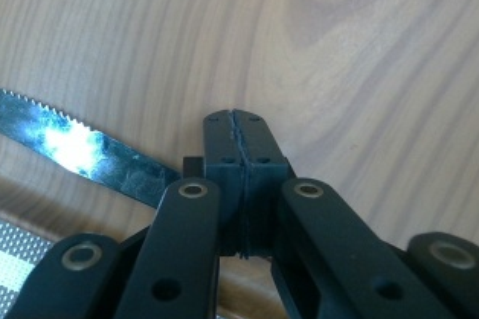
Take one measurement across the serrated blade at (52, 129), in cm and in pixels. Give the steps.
Actual size ≈ 1.5 cm
Endpoints: (41, 154), (61, 113)
Size in pixels = sqrt((61 - 41)^2 + (154 - 113)^2) = 46 px
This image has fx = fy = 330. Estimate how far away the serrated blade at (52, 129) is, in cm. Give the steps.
Depth = focal length * actual size / size in pixels = 330 * 1.5 / 46 = 10.8 cm
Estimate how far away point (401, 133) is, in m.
0.111
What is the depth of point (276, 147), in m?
0.085
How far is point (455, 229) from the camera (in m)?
0.113
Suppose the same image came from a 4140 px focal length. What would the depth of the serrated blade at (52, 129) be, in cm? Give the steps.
Depth = focal length * actual size / size in pixels = 4140 * 1.5 / 46 = 135.0 cm
